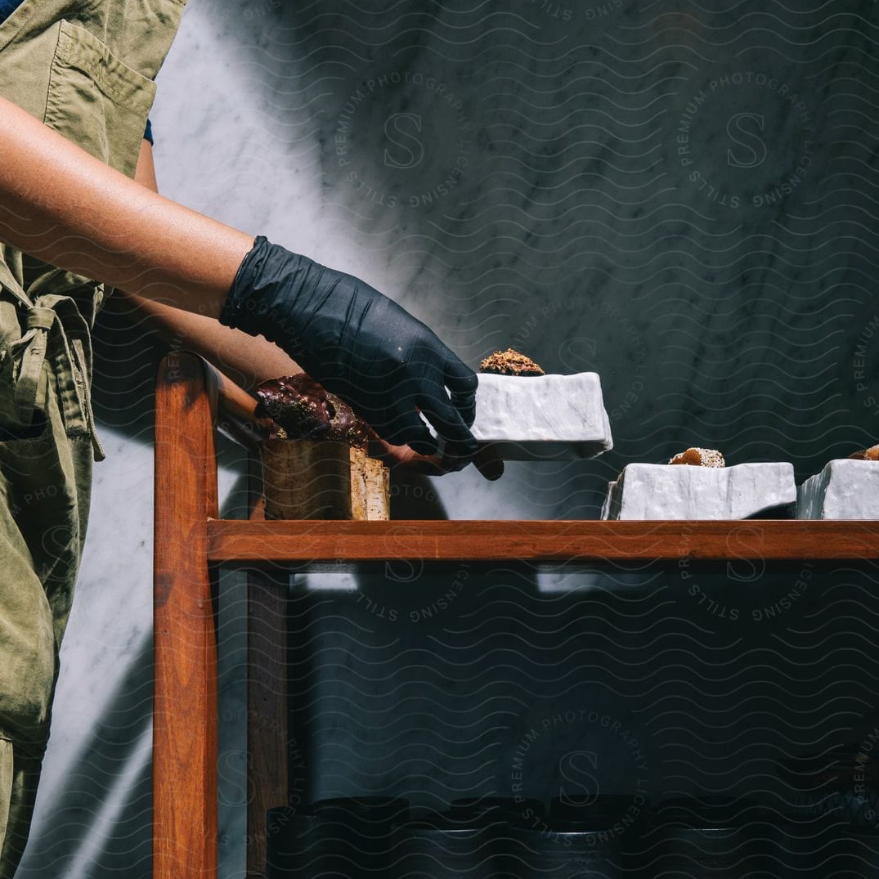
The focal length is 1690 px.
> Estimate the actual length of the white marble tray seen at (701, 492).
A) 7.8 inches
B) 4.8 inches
B) 4.8 inches
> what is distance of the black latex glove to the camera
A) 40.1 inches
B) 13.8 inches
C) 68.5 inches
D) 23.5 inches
A) 40.1 inches
